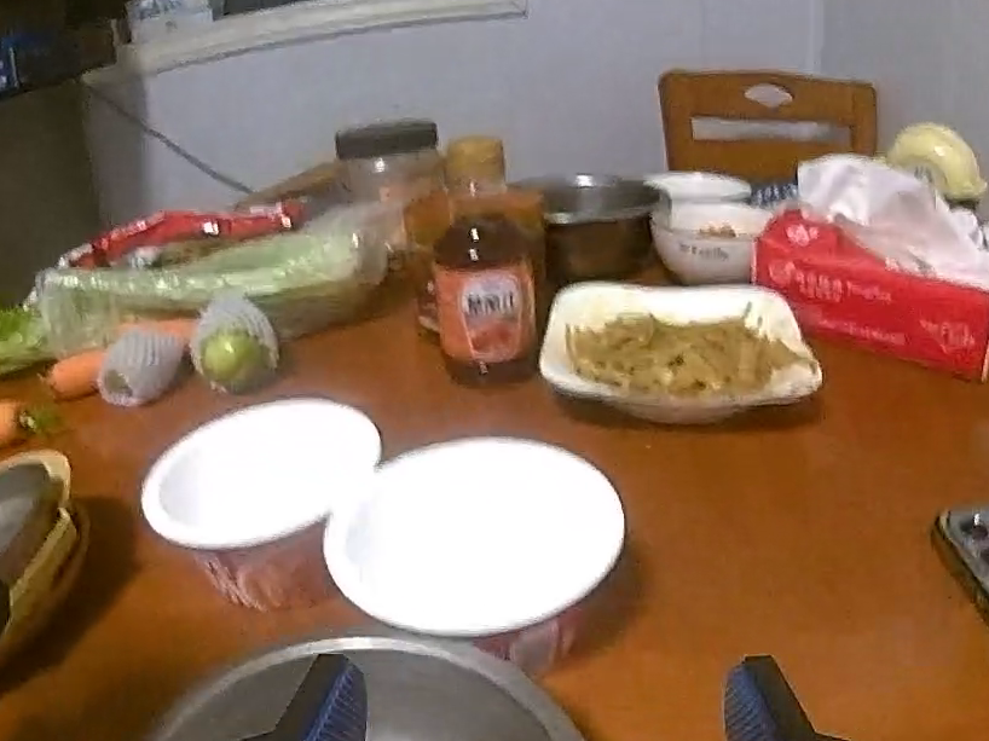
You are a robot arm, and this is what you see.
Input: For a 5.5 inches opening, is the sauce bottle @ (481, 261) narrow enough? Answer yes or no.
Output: Yes.
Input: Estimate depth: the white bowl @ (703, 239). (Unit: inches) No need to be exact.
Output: 21 inches.
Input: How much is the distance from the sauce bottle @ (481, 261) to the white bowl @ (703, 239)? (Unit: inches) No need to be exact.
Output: 8 inches.
